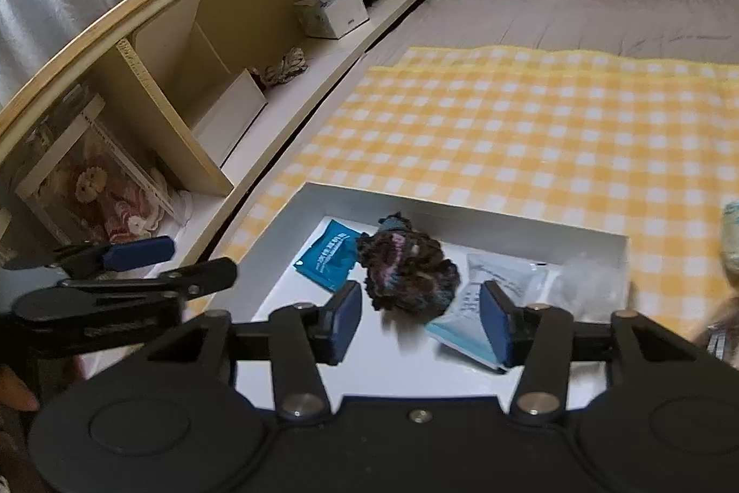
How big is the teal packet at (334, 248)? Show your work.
True span ≈ 6.3 cm
Endpoints: (313, 282), (349, 227)
Span in the image = sqrt((349 - 313)^2 + (282 - 227)^2) = 66 px
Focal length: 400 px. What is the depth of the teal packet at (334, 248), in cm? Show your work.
Depth = focal length * true span / span in the image = 400 * 6.3 / 66 = 38.2 cm
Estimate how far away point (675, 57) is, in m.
0.457
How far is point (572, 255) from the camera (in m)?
0.295
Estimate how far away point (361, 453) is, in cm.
4.6
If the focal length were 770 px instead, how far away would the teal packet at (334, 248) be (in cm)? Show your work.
Depth = focal length * true span / span in the image = 770 * 6.3 / 66 = 73.5 cm
